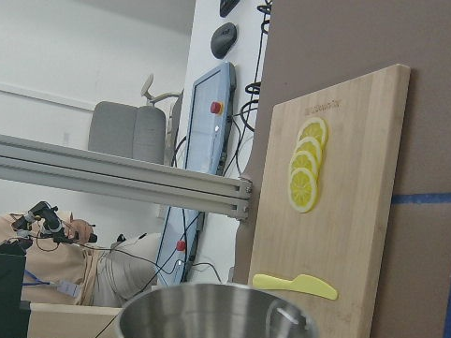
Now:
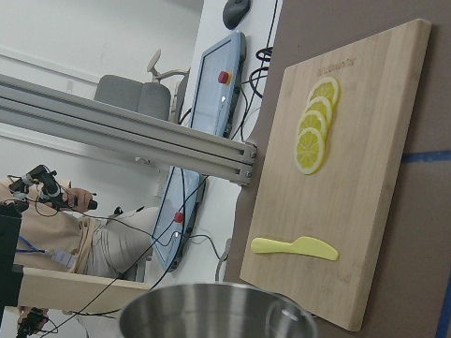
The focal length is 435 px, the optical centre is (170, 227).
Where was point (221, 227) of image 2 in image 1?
[223, 256]
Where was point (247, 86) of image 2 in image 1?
[239, 119]
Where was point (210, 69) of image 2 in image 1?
[202, 99]
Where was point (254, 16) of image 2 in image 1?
[241, 46]
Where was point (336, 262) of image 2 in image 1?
[336, 301]
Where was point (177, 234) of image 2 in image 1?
[180, 262]
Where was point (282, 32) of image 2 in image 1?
[268, 69]
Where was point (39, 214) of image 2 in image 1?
[43, 250]
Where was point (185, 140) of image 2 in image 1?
[182, 182]
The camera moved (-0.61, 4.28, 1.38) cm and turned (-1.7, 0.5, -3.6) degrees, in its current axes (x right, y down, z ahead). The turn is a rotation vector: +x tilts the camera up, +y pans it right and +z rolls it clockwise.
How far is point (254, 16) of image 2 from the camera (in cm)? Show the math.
Match in image 1: (241, 46)
Lens distortion: small
Corrected for the turn = (241, 46) rotated by (1.7, -0.5, 3.6) degrees = (250, 36)
Disparity in y = 36 - 16 = 20 px
Pixels from centre = 36 - 227 = -191 px
Depth = (focal length × move down - pixels from centre × move ahead) / disparity = (435 × 4.28 - (-191) × 1.38) / 20 = (1861.8 - (-263.58)) / 20 = 2125.38 / 20 = 106.3 cm
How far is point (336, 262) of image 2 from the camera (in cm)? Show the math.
Match in image 1: (336, 301)
Lens distortion: small
Corrected for the turn = (336, 301) rotated by (1.7, -0.5, 3.6) degrees = (326, 298)
Disparity in y = 298 - 262 = 36 px
Pixels from centre = 298 - 227 = 71 px
Depth = (focal length × move down - pixels from centre × move ahead) / disparity = (435 × 4.28 - 71 × 1.38) / 36 = (1861.8 - 97.98) / 36 = 1763.82 / 36 = 49.0 cm
